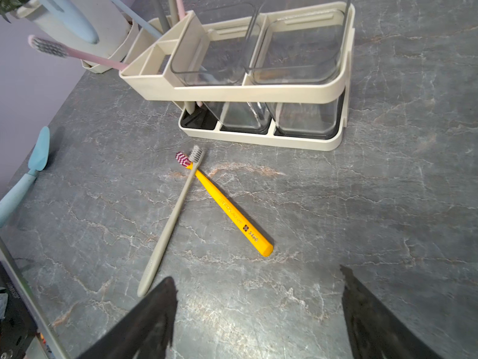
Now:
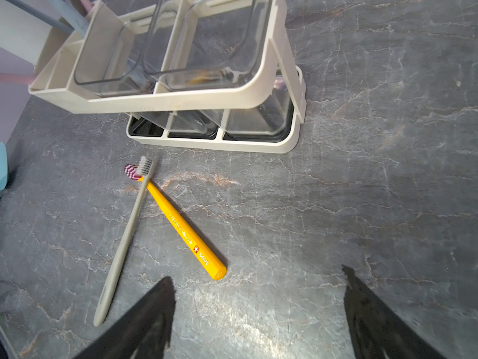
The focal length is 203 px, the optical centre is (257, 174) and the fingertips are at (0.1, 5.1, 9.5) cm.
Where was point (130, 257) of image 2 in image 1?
[175, 235]
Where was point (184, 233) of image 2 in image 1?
[233, 214]
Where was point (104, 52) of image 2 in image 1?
[190, 51]
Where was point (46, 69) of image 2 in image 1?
[139, 59]
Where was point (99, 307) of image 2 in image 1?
[143, 279]
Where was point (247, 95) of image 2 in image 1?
[326, 92]
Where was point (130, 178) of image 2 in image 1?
[180, 164]
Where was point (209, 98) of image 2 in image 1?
[291, 92]
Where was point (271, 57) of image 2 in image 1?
[347, 65]
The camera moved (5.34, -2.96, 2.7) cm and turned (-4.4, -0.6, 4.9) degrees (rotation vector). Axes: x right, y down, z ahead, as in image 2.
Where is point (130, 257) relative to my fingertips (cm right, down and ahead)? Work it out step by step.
Match in image 1: (175, 235)
Lens distortion: small
Corrected for the turn = (175, 235) rotated by (4.4, 0.6, -4.9) degrees = (184, 225)
Parallax in x = 184 − 130 = 54 px
Pixels from centre = 184 − 257 = -73 px
Depth = (focal length × move right − pixels from centre × move ahead) ÷ parallax = (203 × 5.34 − (-73) × 2.7) ÷ 54 = (1084.02 − (-197.1)) ÷ 54 = 1281.12 ÷ 54 = 23.7 cm
Right of the camera ≈ -14.9 cm
Down from the camera ≈ 9.0 cm
From the fingertips = (right, down, depth) − fingertips = (-14.9, 9.0, 23.7) − (0.1, 5.1, 9.5) = (-15.0, 3.9, 14.2) cm
Would closing now pinch that exact spot? no
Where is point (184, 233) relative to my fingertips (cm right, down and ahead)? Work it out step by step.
Match in image 1: (233, 214)
Lens distortion: small
Corrected for the turn = (233, 214) rotated by (4.4, 0.6, -4.9) degrees = (238, 200)
Parallax in x = 238 − 184 = 54 px
Pixels from centre = 238 − 257 = -19 px
Depth = (focal length × move right − pixels from centre × move ahead) ÷ parallax = (203 × 5.34 − (-19) × 2.7) ÷ 54 = (1084.02 − (-51.3)) ÷ 54 = 1135.32 ÷ 54 = 21.0 cm
Right of the camera ≈ -7.6 cm
Down from the camera ≈ 5.7 cm
From the fingertips = (right, down, depth) − fingertips = (-7.6, 5.7, 21.0) − (0.1, 5.1, 9.5) = (-7.7, 0.6, 11.5) cm
Would closing now pinch that exact spot? no
